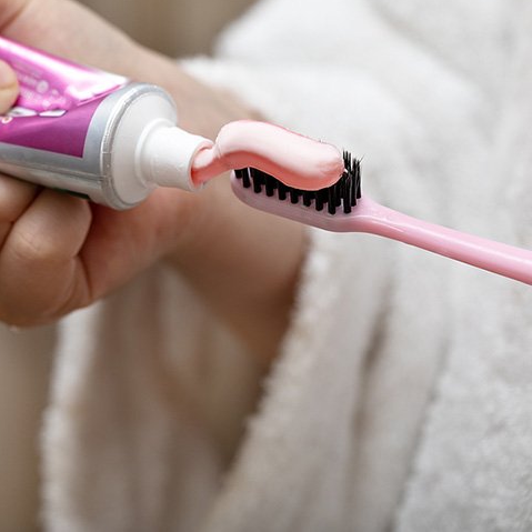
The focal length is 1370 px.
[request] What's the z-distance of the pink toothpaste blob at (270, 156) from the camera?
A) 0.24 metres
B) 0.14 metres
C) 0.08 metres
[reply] A)
